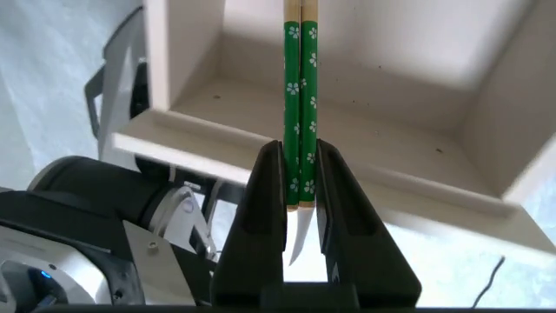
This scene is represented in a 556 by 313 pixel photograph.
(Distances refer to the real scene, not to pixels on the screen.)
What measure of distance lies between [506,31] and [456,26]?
50 mm

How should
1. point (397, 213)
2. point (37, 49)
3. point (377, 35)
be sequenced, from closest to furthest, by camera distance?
point (397, 213) < point (377, 35) < point (37, 49)

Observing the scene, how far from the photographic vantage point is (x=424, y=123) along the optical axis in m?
0.360

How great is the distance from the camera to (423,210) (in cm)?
23.9

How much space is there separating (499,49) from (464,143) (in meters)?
0.106

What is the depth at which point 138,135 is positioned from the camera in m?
0.253

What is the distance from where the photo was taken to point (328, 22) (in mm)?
323

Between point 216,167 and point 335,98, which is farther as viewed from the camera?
point 335,98

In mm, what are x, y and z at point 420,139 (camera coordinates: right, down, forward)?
(165, -19, 329)

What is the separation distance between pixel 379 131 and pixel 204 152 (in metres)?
0.197

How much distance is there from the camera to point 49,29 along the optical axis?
83.5 centimetres

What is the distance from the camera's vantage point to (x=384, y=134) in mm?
323

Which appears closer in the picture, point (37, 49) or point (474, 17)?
point (474, 17)

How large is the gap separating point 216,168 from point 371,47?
0.745 feet

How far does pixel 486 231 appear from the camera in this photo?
0.232 meters

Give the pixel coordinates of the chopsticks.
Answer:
[305,69]

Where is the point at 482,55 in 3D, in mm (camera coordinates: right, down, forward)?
(225, -110, 309)

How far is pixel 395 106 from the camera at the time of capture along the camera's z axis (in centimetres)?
35.5
